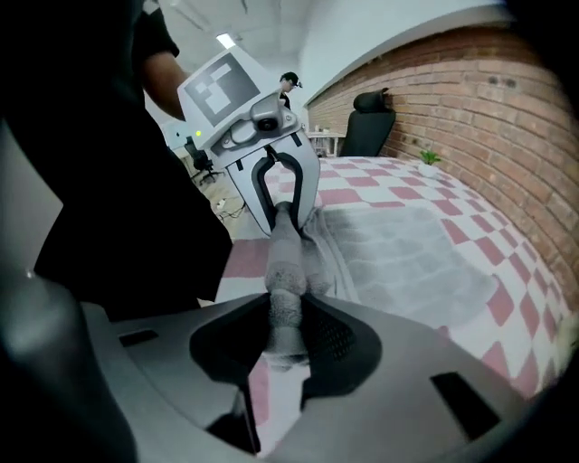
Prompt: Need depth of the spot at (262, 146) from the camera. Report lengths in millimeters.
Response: 131 millimetres.

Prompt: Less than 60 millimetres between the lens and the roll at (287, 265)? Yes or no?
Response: No.

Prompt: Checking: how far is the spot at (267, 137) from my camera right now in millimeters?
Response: 123 millimetres.

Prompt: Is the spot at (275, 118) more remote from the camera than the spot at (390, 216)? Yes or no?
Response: No.

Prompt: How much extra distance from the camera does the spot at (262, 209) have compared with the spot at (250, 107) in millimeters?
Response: 60 millimetres.

